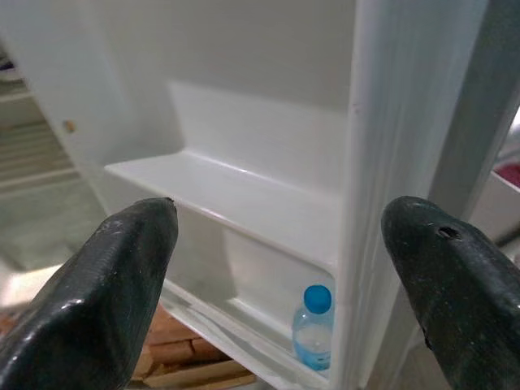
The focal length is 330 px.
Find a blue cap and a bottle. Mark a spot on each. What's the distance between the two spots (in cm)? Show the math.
Blue cap: at (317, 296), depth ≈ 35.4 cm
Bottle: at (313, 321), depth ≈ 36.5 cm
Difference in the image plane ≈ 3.2 cm
Depth difference = 36.5 − 35.4 = 1.1 cm
Straight-line distance = √(difference in the image plane² + depth difference²) = √(3.2² + 1.1²) = 3.4 cm
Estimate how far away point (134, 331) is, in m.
0.07
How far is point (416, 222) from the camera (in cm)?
8.5
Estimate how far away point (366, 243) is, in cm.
20.1
